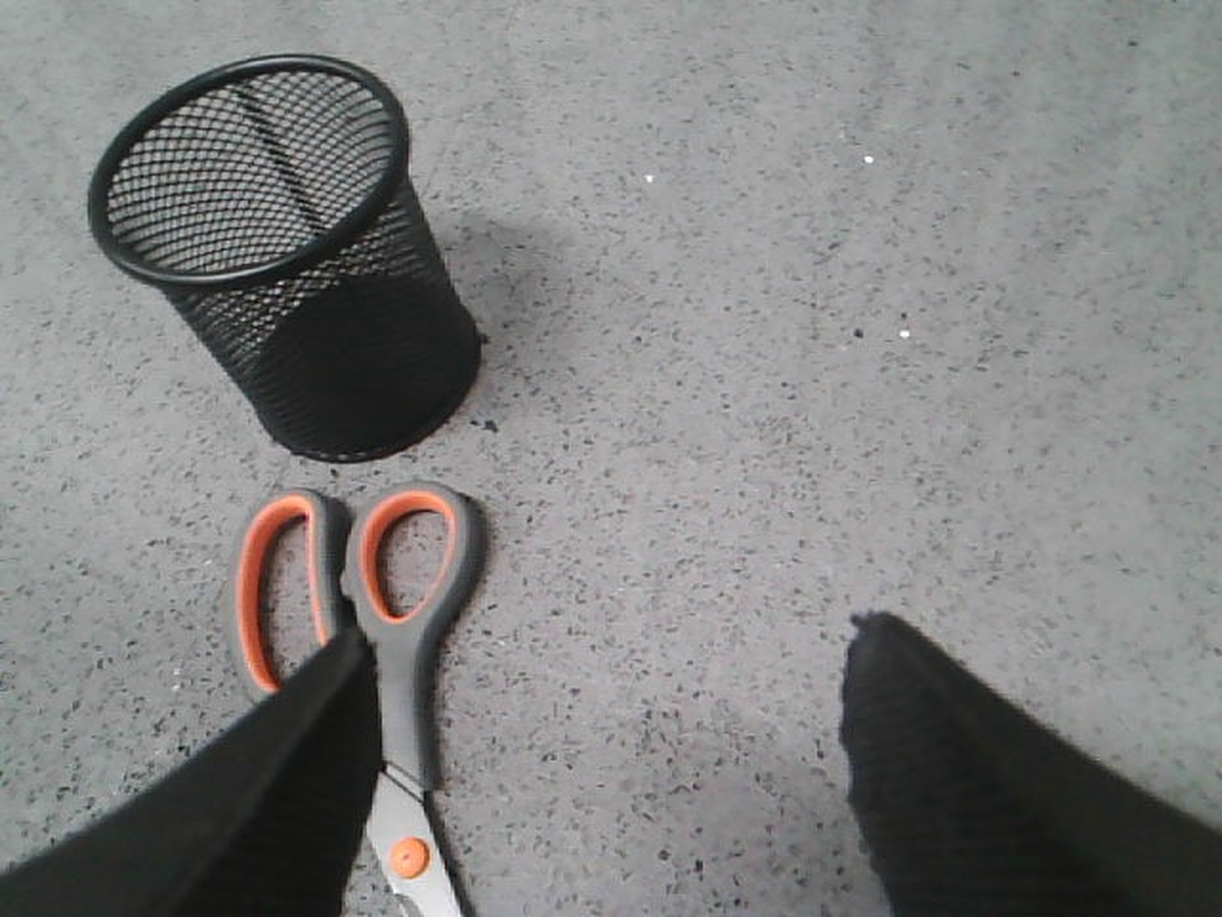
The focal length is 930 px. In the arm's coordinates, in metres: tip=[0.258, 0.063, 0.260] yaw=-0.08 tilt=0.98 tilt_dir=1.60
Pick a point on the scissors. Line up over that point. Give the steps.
Scissors: pixel (340, 553)
Spot straight below the gripper: (716, 895)
Offset right in the picture: about -0.107 m
Offset up in the picture: about 0.100 m
Picture right, in the arm's axes = (cos(yaw), sin(yaw)) = (cos(-0.08), sin(-0.08)) = (0.997, -0.080)
Picture up, in the arm's axes = (-sin(yaw), cos(yaw)) = (0.080, 0.997)
Move = offset right * picture right + offset up * picture up = -0.107 * (0.997, -0.080) + 0.100 * (0.080, 0.997) = (-0.099, 0.108) m
Target = tip + move = (0.258, 0.063) + (-0.099, 0.108) = (0.159, 0.171) m
Distance to move = sqrt((-0.099)^2 + 0.108^2) = 0.147 m
Already lined up (within 0.02 m)? 0.147 >= 0.02, so no
